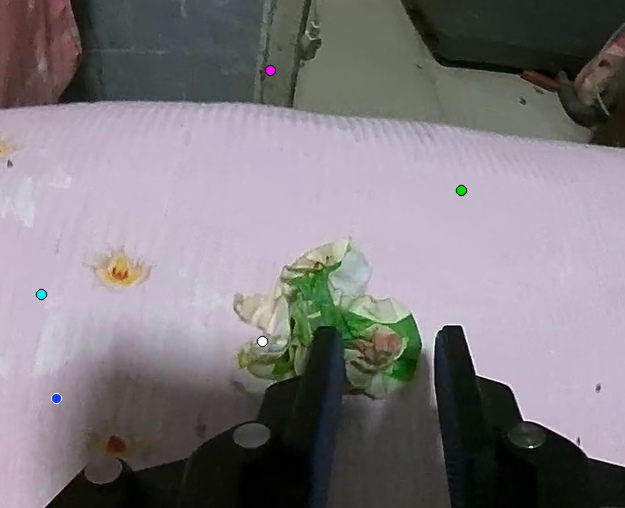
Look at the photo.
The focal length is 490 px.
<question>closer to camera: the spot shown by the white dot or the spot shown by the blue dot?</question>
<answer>The spot shown by the blue dot.</answer>
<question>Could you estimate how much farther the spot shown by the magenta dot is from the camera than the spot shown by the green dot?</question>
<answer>41.5 centimeters.</answer>
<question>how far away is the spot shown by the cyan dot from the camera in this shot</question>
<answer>12.3 centimeters.</answer>
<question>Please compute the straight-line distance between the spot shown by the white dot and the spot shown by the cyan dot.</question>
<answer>6.5 centimeters.</answer>
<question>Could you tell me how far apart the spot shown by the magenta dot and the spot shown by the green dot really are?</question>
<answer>47.7 centimeters.</answer>
